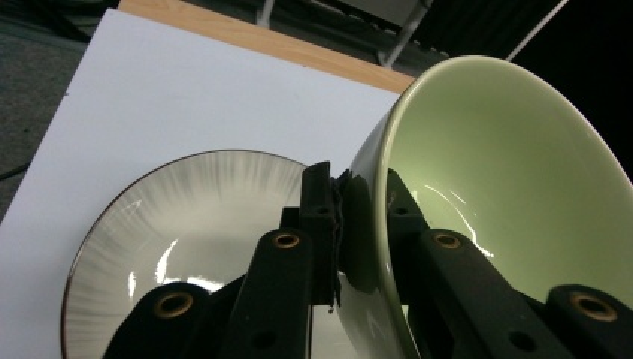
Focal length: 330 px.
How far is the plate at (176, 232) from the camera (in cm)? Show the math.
Physical size ≈ 15.2 cm
Edge pixels: (63, 299), (301, 164)
Size in pixels = √((301 − 63)² + (299 − 164)²) = 274 px
Distance = focal length × physical size ÷ size in pixels = 330 × 15.2 ÷ 274 = 18.3 cm
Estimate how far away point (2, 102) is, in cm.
85.4
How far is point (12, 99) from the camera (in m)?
0.871
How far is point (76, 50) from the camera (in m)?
1.059
